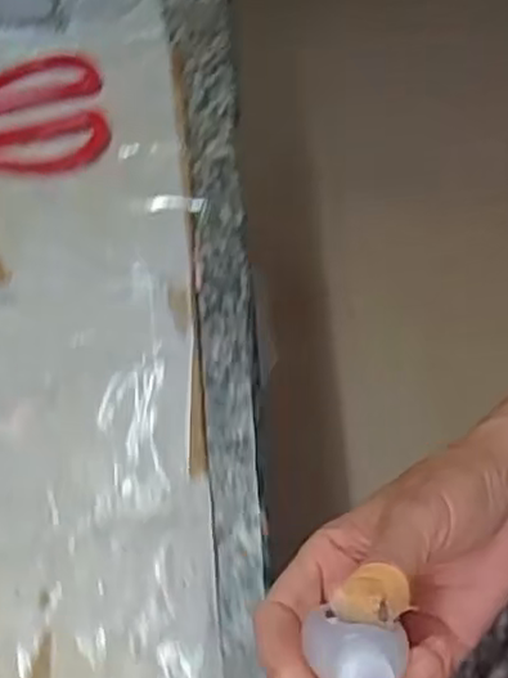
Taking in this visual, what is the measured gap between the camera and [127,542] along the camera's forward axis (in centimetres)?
37.0

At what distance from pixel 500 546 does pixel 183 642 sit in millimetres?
142

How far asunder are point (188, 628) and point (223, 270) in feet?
0.669

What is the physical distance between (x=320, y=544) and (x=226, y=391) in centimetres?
13.0

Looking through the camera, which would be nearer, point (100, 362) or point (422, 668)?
point (422, 668)

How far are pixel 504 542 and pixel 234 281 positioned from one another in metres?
0.221

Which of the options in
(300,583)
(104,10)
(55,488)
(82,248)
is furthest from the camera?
(104,10)

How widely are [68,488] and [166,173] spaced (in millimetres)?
205

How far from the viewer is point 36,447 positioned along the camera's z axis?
1.315ft

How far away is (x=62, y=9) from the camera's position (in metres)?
0.612

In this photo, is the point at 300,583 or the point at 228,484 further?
the point at 228,484

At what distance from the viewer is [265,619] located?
10.66 inches

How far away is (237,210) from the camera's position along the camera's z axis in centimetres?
48.5

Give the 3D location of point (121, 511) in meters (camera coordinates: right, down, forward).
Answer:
(-0.062, 0.082, 0.380)

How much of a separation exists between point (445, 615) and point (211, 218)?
0.895 feet

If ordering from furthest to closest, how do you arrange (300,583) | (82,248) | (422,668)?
(82,248) → (300,583) → (422,668)

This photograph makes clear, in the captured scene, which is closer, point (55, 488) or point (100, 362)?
point (55, 488)

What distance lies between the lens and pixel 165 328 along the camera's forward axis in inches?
16.97

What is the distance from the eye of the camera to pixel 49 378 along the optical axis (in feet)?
1.398

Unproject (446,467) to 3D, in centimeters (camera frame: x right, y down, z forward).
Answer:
(7.4, 5.0, 30.3)

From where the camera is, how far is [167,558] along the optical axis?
362mm

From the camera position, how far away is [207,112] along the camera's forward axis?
0.539m

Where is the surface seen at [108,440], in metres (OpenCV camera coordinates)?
(-0.071, 0.051, 0.400)
